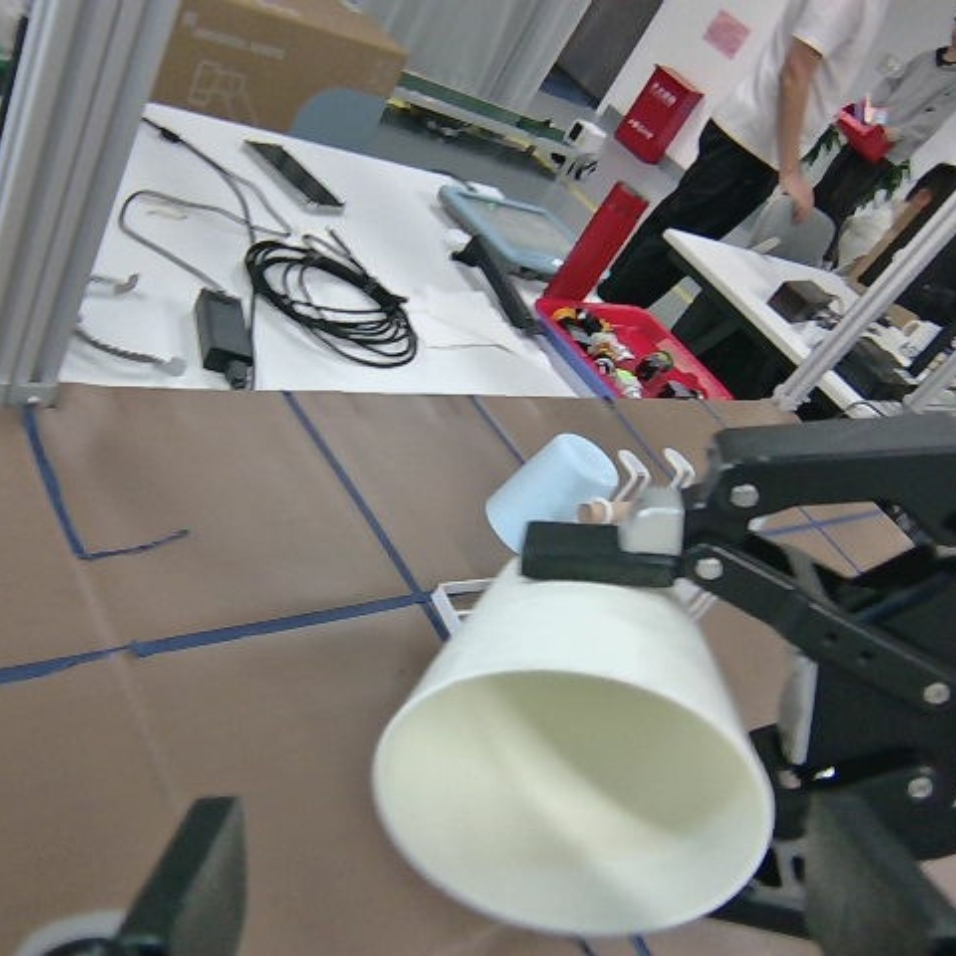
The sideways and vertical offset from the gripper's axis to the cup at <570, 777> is 1.5 centimetres right and 2.7 centimetres down.
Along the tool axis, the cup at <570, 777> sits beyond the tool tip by 7.5 centimetres.
